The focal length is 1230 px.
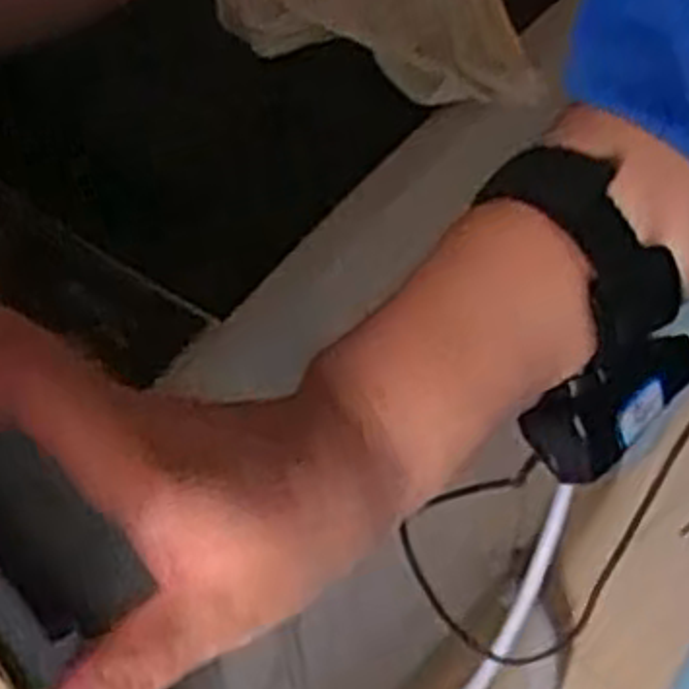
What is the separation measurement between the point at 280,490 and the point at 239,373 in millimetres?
324

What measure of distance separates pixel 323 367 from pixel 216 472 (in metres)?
0.073

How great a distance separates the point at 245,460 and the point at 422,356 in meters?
0.076

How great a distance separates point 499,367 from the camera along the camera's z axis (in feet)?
1.302

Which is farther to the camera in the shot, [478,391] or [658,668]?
[658,668]

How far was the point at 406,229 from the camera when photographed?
700 mm

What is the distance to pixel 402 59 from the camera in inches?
28.23

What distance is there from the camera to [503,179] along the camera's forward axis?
43.3 cm

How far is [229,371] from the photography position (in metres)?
0.669

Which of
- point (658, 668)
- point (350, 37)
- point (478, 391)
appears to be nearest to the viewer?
point (478, 391)

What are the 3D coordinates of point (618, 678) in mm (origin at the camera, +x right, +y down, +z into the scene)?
(297, 362, 1355)

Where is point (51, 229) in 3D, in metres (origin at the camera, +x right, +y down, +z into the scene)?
(-0.183, -0.072, 0.763)

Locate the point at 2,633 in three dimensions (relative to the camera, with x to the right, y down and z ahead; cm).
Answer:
(-8.4, 7.1, 30.3)

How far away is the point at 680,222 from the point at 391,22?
34.9 cm

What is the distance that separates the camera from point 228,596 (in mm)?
340

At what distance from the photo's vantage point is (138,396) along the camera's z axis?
0.358m

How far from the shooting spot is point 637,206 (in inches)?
16.41

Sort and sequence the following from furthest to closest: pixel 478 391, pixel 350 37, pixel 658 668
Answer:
pixel 658 668 > pixel 350 37 > pixel 478 391

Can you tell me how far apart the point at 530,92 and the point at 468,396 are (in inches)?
14.63

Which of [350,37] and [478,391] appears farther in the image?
[350,37]

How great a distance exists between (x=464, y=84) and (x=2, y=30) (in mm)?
301

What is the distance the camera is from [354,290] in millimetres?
693
